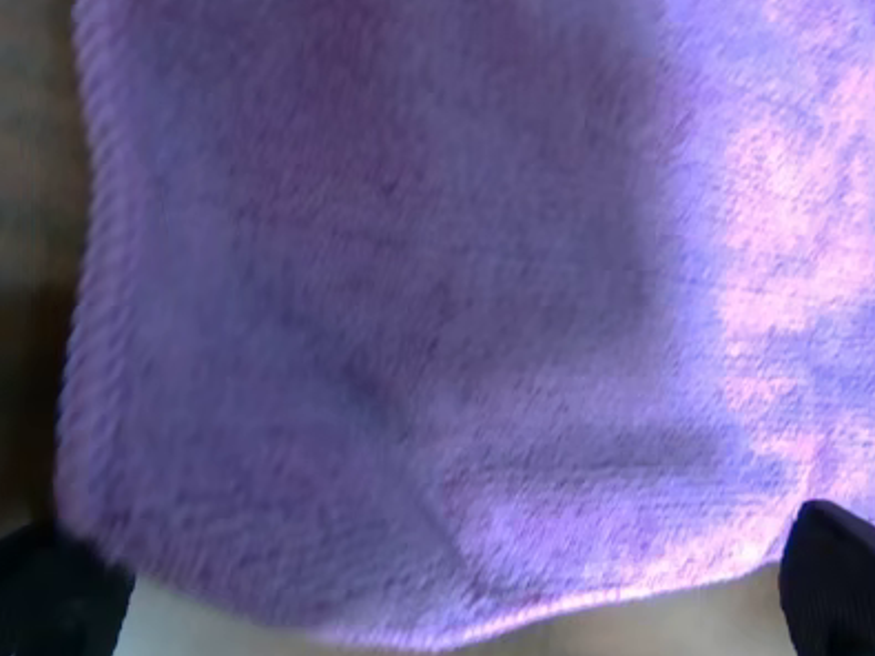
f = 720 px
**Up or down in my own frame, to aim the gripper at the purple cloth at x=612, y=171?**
up

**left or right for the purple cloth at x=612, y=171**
right

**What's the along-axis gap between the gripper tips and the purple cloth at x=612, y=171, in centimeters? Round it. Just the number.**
5

